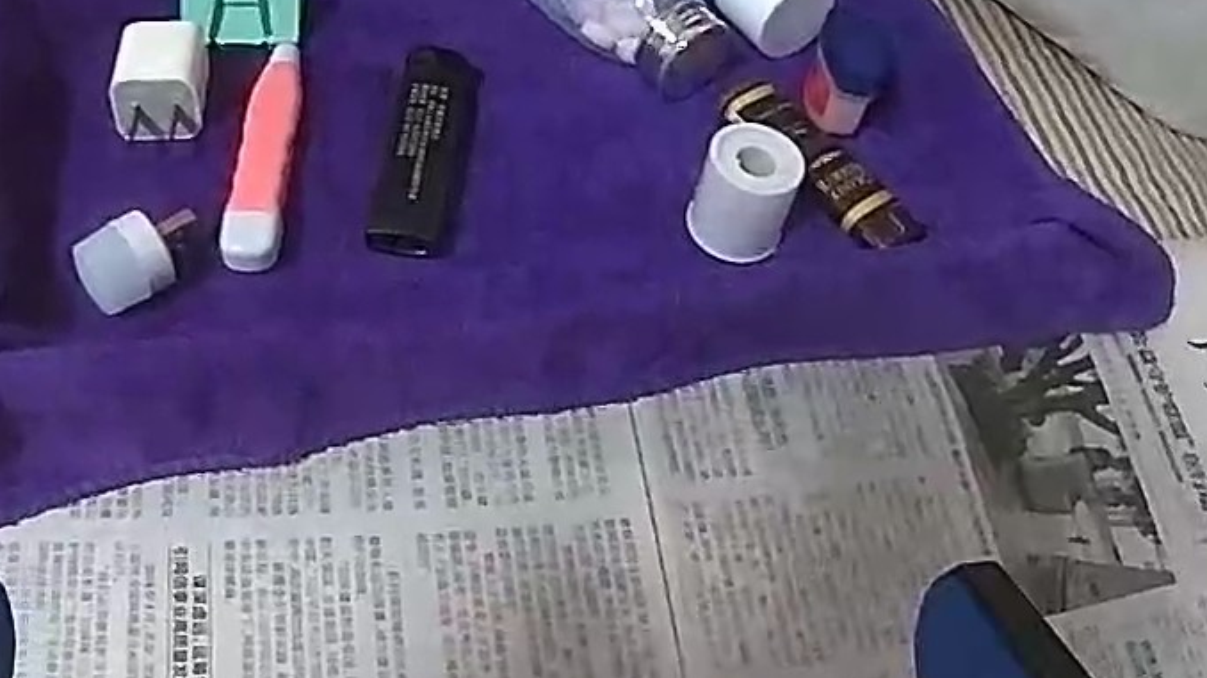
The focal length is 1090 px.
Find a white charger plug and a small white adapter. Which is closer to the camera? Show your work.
White charger plug: pixel (150, 75), depth: about 31.4 cm
Small white adapter: pixel (120, 258), depth: about 27.8 cm
Depths: 27.8 < 31.4
Answer: small white adapter
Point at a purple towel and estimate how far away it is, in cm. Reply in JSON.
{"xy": [483, 340], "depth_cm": 26.2}
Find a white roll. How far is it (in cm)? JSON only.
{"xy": [737, 191], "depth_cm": 29.9}
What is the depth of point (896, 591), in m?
0.258
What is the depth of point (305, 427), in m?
0.265
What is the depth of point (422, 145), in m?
0.322
